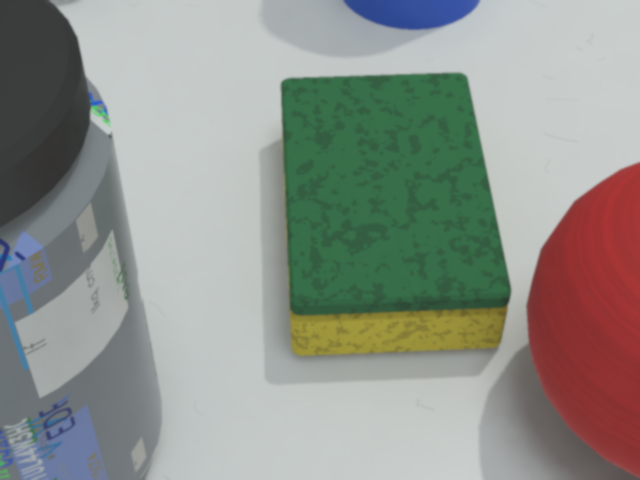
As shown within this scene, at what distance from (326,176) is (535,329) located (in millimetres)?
80

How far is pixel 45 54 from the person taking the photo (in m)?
0.201

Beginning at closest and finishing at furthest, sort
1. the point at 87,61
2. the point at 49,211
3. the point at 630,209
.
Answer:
1. the point at 49,211
2. the point at 630,209
3. the point at 87,61

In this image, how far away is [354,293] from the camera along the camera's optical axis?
28.8cm

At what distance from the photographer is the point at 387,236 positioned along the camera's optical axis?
0.301 m

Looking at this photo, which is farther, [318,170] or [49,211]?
[318,170]

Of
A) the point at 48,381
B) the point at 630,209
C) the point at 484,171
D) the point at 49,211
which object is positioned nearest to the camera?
the point at 49,211

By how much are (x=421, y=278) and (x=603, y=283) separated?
60 mm

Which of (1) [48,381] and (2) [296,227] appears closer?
(1) [48,381]

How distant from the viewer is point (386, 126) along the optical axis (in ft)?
1.078

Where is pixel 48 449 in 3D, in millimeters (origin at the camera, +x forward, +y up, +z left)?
(236, -43, 56)

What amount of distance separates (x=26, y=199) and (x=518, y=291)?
0.547 ft

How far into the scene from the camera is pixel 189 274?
0.324 meters

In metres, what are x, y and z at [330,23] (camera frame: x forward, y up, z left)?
(0.398, 0.076, -0.004)

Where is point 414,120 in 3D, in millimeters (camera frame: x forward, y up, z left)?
(330, 35, -27)

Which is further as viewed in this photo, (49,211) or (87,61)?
(87,61)

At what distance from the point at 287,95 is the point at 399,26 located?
0.076 metres

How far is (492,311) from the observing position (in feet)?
0.964

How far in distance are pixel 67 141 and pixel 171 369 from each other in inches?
4.62

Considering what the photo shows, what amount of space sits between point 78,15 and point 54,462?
0.206m

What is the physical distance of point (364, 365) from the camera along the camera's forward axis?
0.303 meters

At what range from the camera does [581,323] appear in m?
0.246

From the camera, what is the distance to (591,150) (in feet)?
1.172
